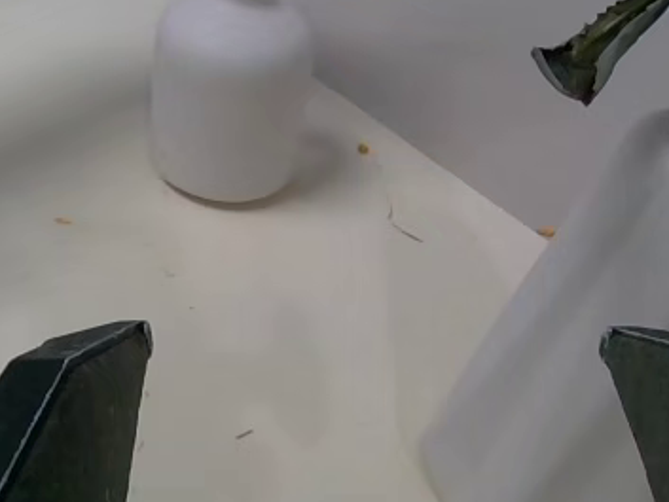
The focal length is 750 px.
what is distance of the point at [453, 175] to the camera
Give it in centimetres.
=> 42.7 centimetres, roughly.
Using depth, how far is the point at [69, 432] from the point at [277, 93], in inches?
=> 10.6 inches or so.
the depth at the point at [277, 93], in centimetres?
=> Its depth is about 32.8 centimetres.
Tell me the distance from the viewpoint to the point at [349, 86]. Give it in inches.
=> Around 18.8 inches.
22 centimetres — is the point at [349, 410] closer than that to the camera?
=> no
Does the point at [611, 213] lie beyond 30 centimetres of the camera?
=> no
